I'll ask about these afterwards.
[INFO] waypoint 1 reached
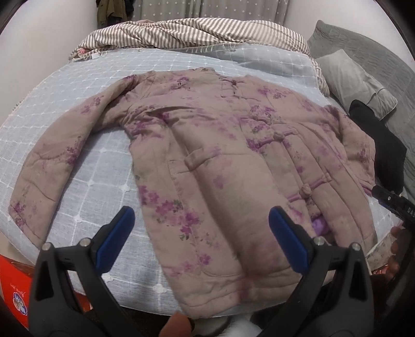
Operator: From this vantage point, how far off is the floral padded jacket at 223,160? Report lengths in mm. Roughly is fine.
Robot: approximately 188 millimetres
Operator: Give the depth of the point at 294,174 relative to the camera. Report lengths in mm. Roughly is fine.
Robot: approximately 229 millimetres
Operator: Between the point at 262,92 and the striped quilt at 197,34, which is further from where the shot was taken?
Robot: the striped quilt at 197,34
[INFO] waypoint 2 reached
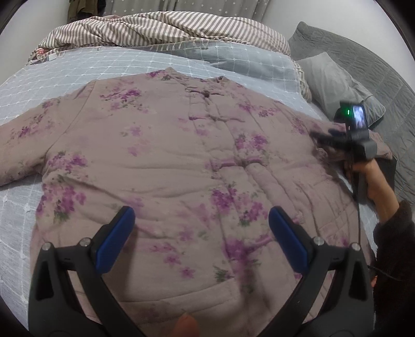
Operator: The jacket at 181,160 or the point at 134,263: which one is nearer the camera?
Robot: the point at 134,263
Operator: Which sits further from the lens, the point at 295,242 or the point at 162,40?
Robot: the point at 162,40
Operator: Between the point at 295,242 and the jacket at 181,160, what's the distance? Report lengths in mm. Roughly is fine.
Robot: approximately 156 millimetres
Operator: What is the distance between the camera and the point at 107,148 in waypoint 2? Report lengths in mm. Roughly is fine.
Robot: approximately 173 millimetres
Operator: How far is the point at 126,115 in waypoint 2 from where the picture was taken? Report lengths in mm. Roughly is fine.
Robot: approximately 223 millimetres
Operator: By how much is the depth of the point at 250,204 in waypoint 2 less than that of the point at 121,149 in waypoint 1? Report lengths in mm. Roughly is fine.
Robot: 93 millimetres
